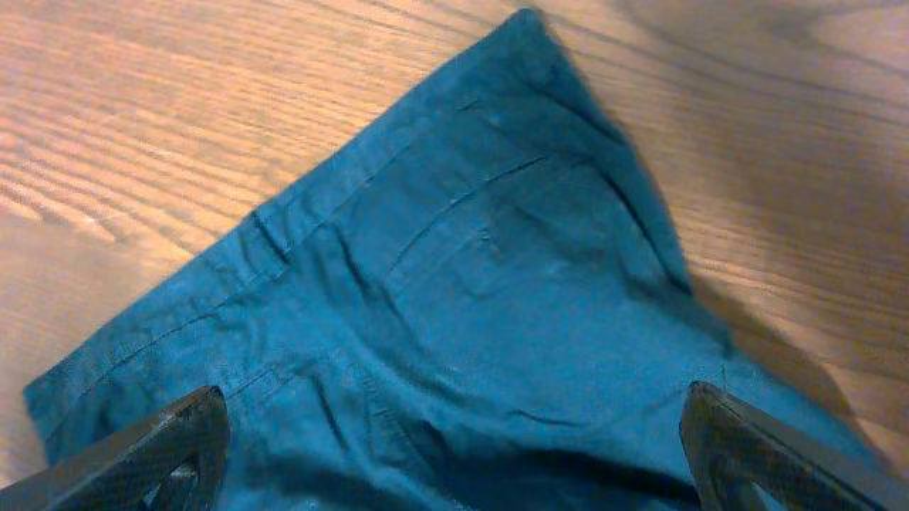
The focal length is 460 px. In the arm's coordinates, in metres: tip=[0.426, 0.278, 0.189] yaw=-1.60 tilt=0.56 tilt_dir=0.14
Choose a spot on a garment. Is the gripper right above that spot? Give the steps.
Garment: at (443, 325)
Where the gripper would land: (481, 353)
Offset right in the picture ~ -0.021 m
Offset up in the picture ~ 0.015 m
Picture right, in the arm's axes = (cos(yaw), sin(yaw)) = (cos(-1.60), sin(-1.60)) = (-0.029, -1.000)
Picture up, in the arm's axes = (-sin(yaw), cos(yaw)) = (1.000, -0.029)
Move = offset right * picture right + offset up * picture up = -0.021 * (-0.029, -1.000) + 0.015 * (1.000, -0.029) = (0.016, 0.021) m
Target = tip + move = (0.426, 0.278) + (0.016, 0.021) = (0.442, 0.299) m
Length of the move = sqrt(0.016**2 + 0.021**2) = 0.026 m
Lined up (within 0.02 m)? 0.026 >= 0.02, so no
